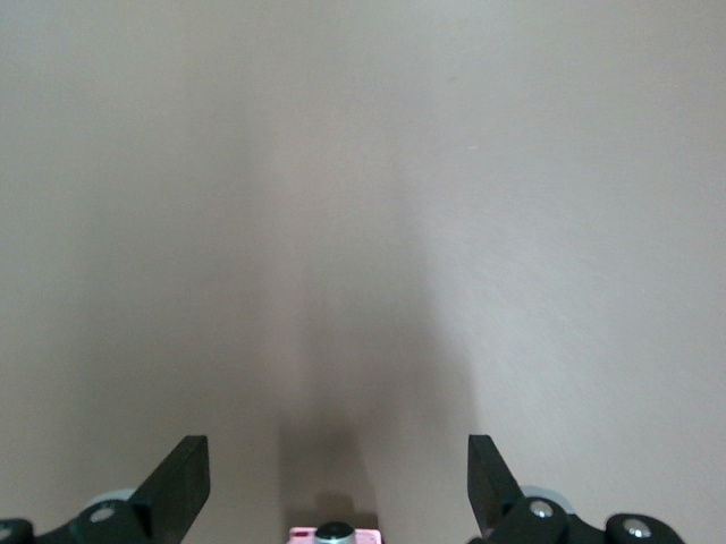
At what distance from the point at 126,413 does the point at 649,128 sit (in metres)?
0.36

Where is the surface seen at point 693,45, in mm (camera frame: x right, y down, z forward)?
(191, -135, 255)

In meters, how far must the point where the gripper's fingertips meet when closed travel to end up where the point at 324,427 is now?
0.10

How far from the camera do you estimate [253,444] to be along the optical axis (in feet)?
0.87

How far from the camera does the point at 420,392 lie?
256 millimetres

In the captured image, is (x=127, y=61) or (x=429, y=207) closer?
(x=429, y=207)

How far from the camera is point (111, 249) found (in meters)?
0.30

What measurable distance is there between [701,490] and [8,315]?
17.26 inches

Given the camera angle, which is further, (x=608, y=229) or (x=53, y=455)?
(x=53, y=455)

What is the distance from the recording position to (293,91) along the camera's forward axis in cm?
29.0

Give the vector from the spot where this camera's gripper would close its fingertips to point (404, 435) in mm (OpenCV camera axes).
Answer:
(32, 30, 90)

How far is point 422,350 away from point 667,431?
0.14m

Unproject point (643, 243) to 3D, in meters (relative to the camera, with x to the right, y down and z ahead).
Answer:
(0.157, -0.019, 0.246)

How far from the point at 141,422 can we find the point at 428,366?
0.610 feet

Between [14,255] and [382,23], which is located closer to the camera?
[382,23]

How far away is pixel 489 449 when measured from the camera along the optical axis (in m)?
0.13

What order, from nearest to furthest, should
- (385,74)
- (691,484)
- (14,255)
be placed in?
1. (691,484)
2. (385,74)
3. (14,255)

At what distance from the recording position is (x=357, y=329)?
26.5cm

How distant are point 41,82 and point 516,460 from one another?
1.358 feet

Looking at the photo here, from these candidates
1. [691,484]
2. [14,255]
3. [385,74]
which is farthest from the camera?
[14,255]

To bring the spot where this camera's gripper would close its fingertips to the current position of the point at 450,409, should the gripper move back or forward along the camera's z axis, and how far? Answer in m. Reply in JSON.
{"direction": "forward", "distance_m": 0.088}

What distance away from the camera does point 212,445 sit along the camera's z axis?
269 mm

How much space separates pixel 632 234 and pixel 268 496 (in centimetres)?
26.2

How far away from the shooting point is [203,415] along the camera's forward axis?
27.3cm

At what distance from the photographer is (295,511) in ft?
0.84

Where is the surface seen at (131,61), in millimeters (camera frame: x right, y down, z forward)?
(-169, -154, 312)

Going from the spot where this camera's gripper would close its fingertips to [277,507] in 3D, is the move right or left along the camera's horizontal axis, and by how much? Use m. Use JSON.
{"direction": "left", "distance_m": 0.043}
